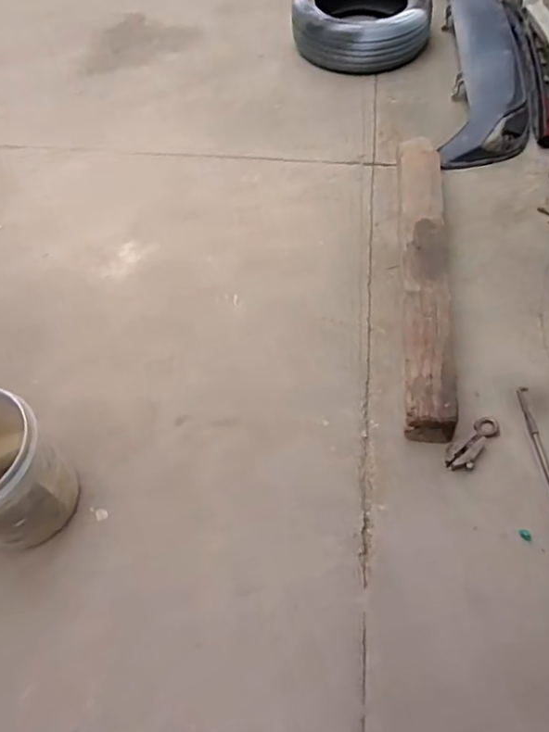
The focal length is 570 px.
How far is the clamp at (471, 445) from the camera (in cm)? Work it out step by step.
Endpoints: (493, 418), (452, 471)
Physical size ≈ 18.0 cm
Apparent size = √((493 - 452)² + (471 - 418)²) = 67 px
Depth = focal length · physical size / apparent size = 570 · 18.0 / 67 = 153.1 cm
